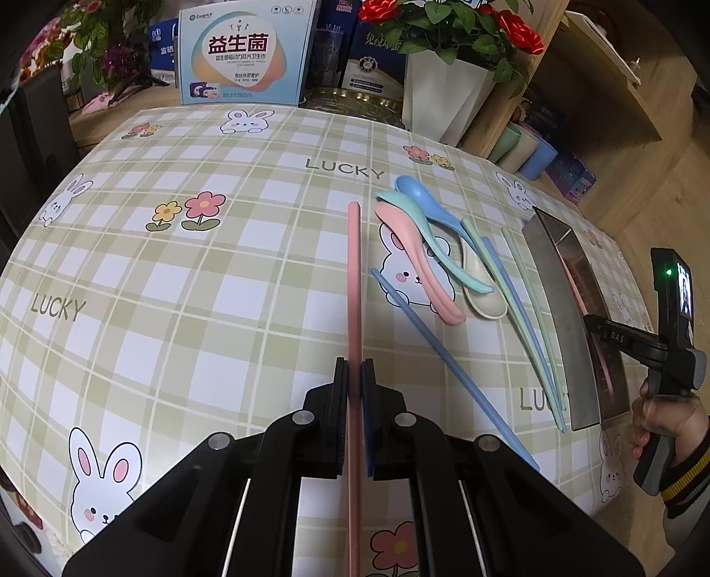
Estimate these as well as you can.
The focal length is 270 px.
Q: distance camera the white flower pot at column 444, row 92
Give it in centimetres.
A: Around 33.5 centimeters.
Q: In this picture, how far from the camera is point column 262, row 298 (centimetres)?
A: Roughly 18.7 centimeters.
Q: What's the z-distance of point column 260, row 99 from the camera (centimetres)?
A: The depth is 41.7 centimeters.
Q: I want to know how far point column 312, row 286 is from the camera. Give it in centimetres.
A: I'd estimate 20.2 centimeters.
Q: Estimate the camera's range to point column 293, row 129. Give it in centimetres.
A: About 32.4 centimeters.
Q: I'd like to know the distance between point column 293, row 129 and the white flower pot at column 444, row 92. Give it in centimetres.
A: approx 25.3 centimeters
Q: Measure how far point column 277, row 448 and point column 312, row 286 are from each other. Give it in centimetres.
A: Around 14.8 centimeters.
Q: Estimate the true distance between point column 260, row 99 and point column 472, row 294. Give it in centimetres.
A: Somewhere around 52.1 centimeters.
